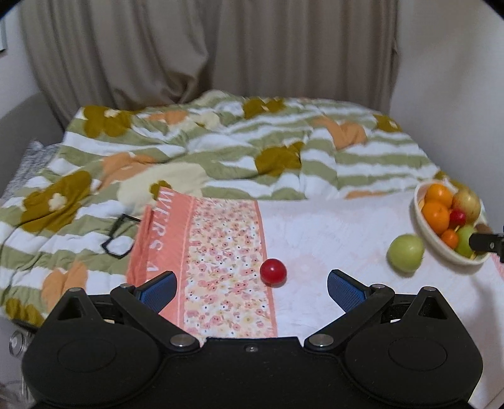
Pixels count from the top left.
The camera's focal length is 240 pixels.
(1) Which way, right or left in the image, would the loose green apple be shoved if the small red fruit at <273, 272> were pushed straight into it?
Solution: Right
(2) Would light from a torch held at the loose green apple have to travel right or left across the picture to reach the small red fruit at <273, 272>?
Solution: Left
